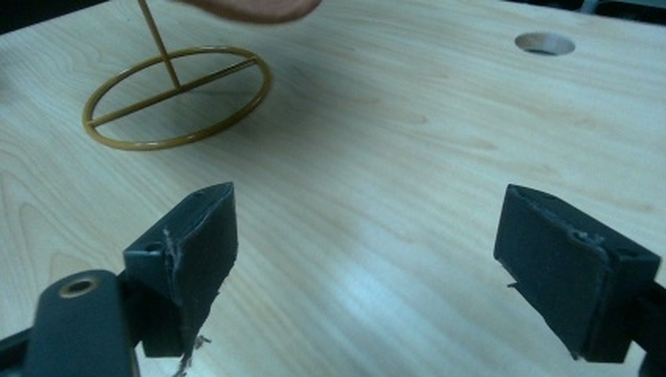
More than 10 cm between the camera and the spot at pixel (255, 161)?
yes
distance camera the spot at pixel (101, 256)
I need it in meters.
Roughly 0.184 m.
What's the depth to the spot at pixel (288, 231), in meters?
0.187 m.
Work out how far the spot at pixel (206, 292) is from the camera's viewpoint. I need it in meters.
Maybe 0.079 m.
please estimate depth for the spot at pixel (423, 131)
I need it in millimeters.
238 mm or so.
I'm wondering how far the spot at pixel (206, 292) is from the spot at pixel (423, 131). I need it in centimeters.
Best guess: 19.5 cm.
